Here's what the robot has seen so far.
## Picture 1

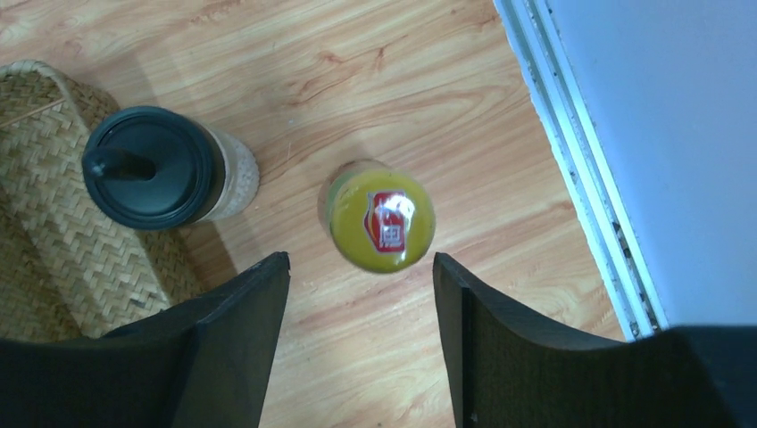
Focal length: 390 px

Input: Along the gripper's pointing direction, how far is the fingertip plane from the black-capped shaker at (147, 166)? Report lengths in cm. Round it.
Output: approximately 5 centimeters
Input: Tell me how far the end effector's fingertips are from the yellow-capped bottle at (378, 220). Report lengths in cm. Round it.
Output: approximately 4 centimeters
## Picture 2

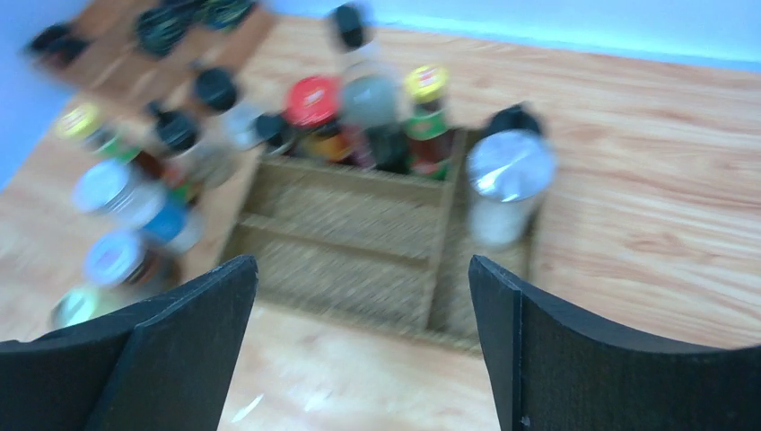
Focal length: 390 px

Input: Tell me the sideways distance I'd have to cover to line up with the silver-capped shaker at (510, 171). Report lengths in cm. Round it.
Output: 12 centimeters right
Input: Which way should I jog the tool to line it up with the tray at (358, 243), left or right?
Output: left
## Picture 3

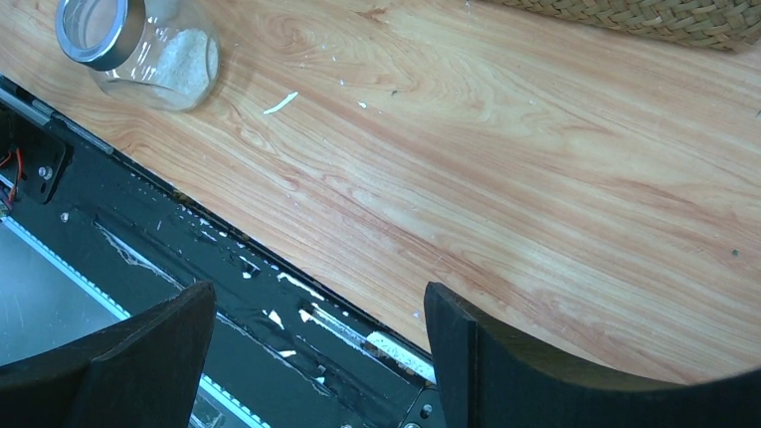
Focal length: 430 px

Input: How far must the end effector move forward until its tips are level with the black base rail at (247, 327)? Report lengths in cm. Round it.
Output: approximately 9 centimeters
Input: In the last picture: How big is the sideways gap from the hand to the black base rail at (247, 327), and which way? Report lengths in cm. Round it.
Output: 7 centimeters left
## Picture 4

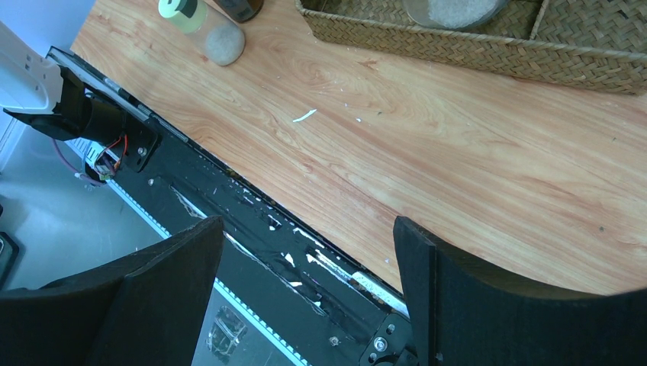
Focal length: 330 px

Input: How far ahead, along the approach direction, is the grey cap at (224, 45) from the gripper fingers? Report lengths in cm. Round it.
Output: approximately 35 centimeters
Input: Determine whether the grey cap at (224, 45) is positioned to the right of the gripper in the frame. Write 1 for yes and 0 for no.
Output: 0
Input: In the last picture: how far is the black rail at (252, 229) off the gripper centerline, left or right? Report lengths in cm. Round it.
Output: 8 centimeters left
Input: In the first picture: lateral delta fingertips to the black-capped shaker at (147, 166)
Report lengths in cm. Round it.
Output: 10 centimeters left
